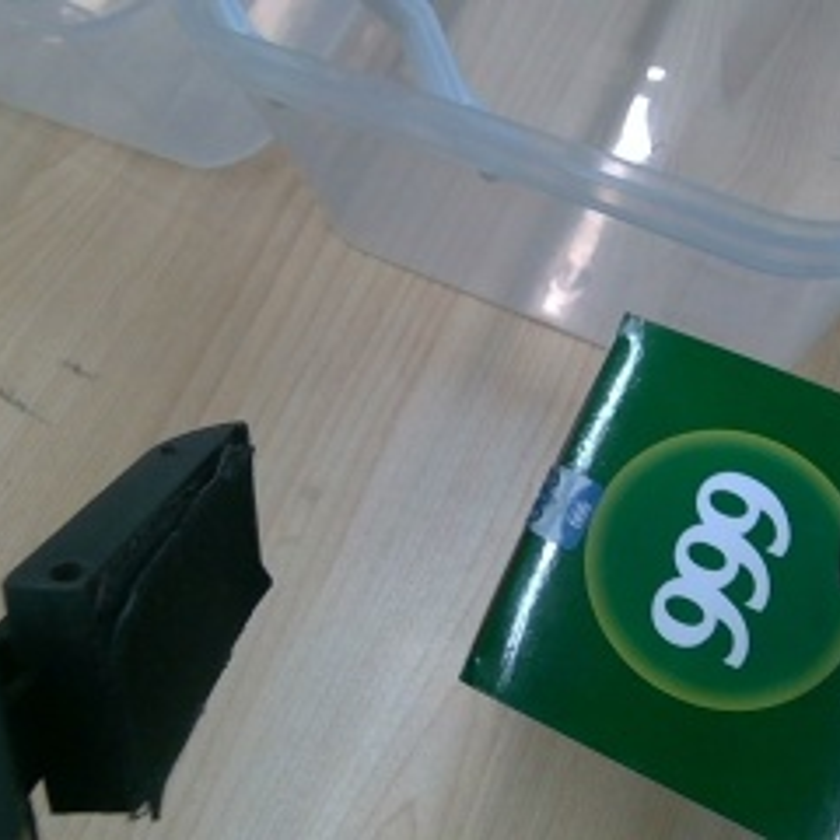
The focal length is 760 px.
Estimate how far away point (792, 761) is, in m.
0.14
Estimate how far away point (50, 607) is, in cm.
6.3
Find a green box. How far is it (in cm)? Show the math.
Pixel: (680, 642)
Opposite edges: (644, 772), (810, 386)
Apparent span = √((810 − 644)² + (772 − 386)²) = 420 px
Physical span ≈ 8.2 cm
Distance from the camera = focal length × physical span / apparent span = 760 × 8.2 / 420 = 14.8 cm
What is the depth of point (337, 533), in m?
0.24
